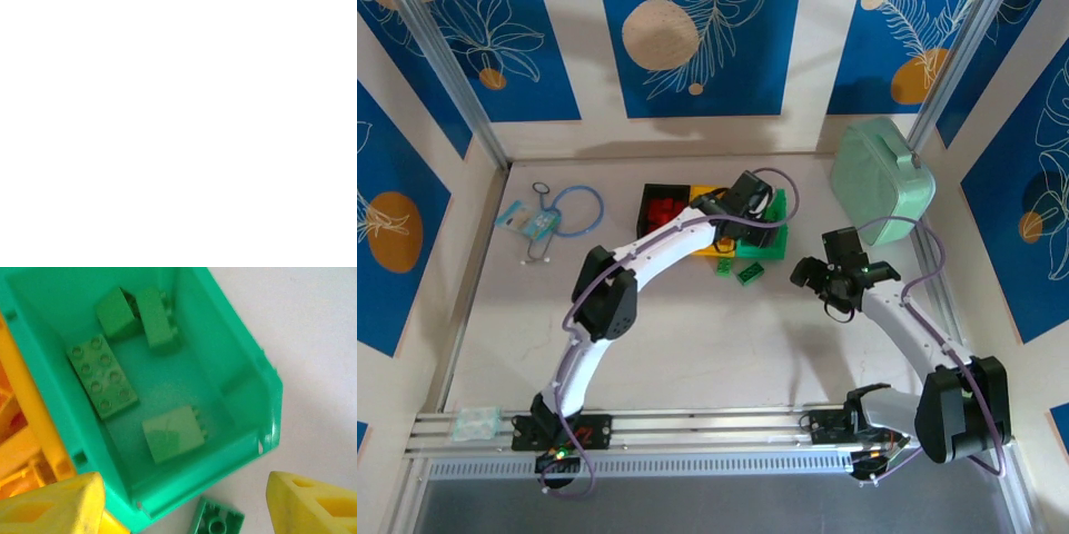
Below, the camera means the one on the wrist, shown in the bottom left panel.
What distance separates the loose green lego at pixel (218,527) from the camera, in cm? 18.0 centimetres
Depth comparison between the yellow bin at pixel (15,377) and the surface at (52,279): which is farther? The surface at (52,279)
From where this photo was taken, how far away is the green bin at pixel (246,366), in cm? 14.9 centimetres
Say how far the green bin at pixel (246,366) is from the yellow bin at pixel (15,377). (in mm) 131 millimetres
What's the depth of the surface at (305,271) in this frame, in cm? 24.3 centimetres
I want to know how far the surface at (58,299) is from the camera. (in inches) 6.8 inches
